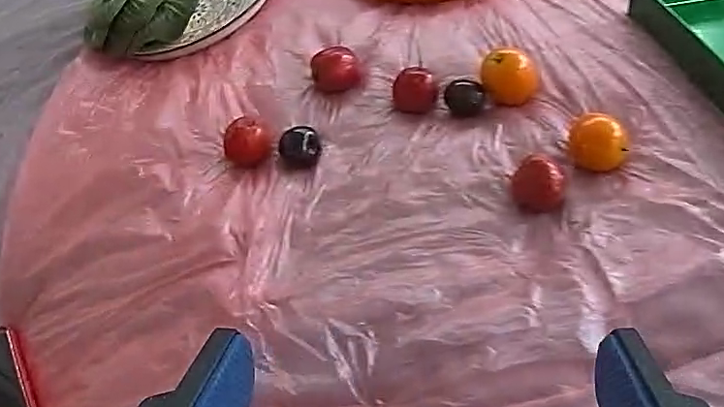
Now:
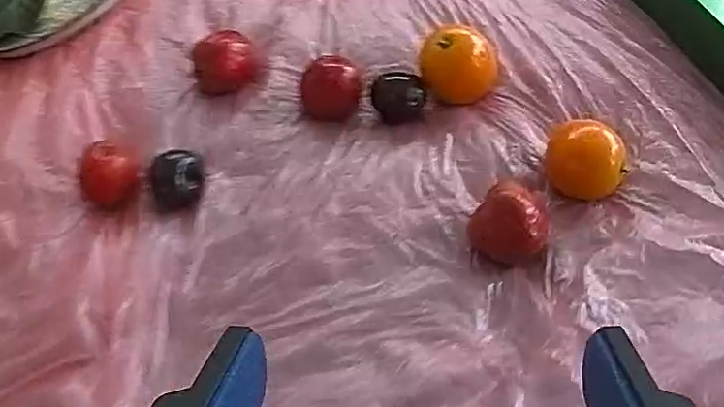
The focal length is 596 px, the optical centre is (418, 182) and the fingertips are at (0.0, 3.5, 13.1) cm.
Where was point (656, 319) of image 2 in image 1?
[640, 248]
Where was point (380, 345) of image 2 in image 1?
[442, 256]
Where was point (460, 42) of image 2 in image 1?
[509, 59]
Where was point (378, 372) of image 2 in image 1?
[440, 272]
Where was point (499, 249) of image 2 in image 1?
[531, 200]
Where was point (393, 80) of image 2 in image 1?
[460, 86]
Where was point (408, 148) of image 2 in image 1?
[470, 133]
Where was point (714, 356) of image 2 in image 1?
[680, 272]
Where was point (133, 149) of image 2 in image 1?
[267, 126]
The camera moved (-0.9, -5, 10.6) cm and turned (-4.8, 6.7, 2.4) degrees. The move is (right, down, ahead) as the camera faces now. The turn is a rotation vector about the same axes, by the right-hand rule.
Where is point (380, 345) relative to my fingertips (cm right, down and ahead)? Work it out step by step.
Match in image 1: (442, 256)
Lens distortion: small
Corrected for the turn = (442, 256) rotated by (4.8, -6.7, -2.4) degrees = (374, 206)
Disparity in y = 206 - 345 = -139 px
Pixels from centre = 206 - 182 = 24 px
Depth = (focal length · move down - pixels from centre · move ahead) / disparity = (596 · (-5) - 24 · 10.6) / (-139) = (-2980 - 254.4) / (-139) = -3234.4 / (-139) = 23.3 cm
Right of the camera ≈ -1.5 cm
Down from the camera ≈ 6.5 cm
Offset = (right, down, depth) - fingertips = (-1.5, 6.5, 23.3) - (0.0, 3.5, 13.1) = (-1.5, 3.0, 10.2) cm
Between the fingers? no
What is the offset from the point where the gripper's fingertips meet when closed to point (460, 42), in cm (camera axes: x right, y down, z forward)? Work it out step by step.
Match in image 1: (509, 59)
Lens distortion: small
Corrected for the turn = (509, 59) rotated by (4.8, -6.7, -2.4) degrees = (433, 5)
Disparity in y = 5 - 42 = -37 px
Pixels from centre = 5 - 182 = -177 px
Depth = (focal length · move down - pixels from centre · move ahead) / disparity = (596 · (-5) - (-177) · 10.6) / (-37) = (-2980 - (-1876.2)) / (-37) = -1103.8 / (-37) = 29.8 cm
Right of the camera ≈ 2.2 cm
Down from the camera ≈ -7.1 cm
Offset = (right, down, depth) - fingertips = (2.2, -7.1, 29.8) - (0.0, 3.5, 13.1) = (2.2, -10.6, 16.7) cm
Between the fingers? no
